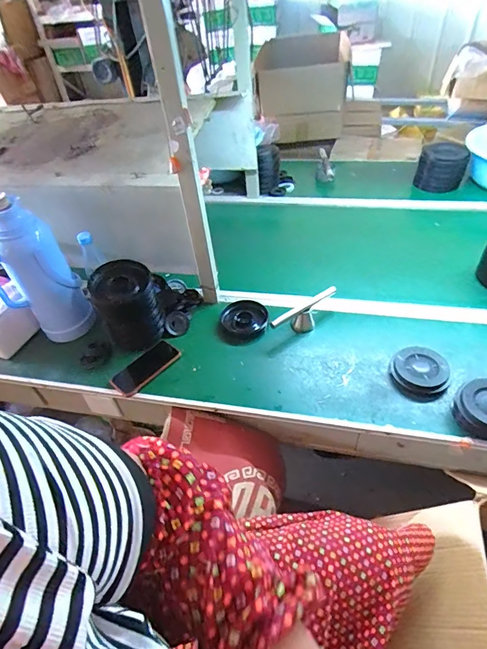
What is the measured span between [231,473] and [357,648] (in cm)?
37.8

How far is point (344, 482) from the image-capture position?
145.9cm

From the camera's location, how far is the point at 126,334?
0.970 metres

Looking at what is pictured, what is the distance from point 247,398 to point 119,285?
389mm

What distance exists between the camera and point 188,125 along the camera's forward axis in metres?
0.785

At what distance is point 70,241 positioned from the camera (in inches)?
42.44

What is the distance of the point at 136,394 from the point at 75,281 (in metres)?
0.319

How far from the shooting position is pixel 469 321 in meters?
1.010

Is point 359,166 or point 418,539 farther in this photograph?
point 359,166

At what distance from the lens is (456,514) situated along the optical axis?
2.356 ft

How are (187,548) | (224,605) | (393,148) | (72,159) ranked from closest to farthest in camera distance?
(224,605) < (187,548) < (72,159) < (393,148)

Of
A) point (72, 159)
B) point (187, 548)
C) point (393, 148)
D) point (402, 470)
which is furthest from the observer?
point (393, 148)

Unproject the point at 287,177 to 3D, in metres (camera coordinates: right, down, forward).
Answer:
(0.175, -0.587, 1.592)

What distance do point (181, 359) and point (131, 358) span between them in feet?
0.415

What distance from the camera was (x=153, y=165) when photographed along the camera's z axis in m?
0.944

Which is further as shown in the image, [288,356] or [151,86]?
[151,86]

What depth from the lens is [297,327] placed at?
1005 millimetres

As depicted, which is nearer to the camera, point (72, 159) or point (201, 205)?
point (201, 205)

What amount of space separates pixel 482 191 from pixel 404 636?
4.479 feet

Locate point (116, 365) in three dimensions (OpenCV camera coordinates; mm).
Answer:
(-304, 99, 952)

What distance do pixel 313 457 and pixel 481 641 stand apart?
0.899 meters

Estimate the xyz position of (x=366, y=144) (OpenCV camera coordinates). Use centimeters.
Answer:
(62.5, -91.6, 203.3)

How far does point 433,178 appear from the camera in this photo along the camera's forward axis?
141.9 centimetres
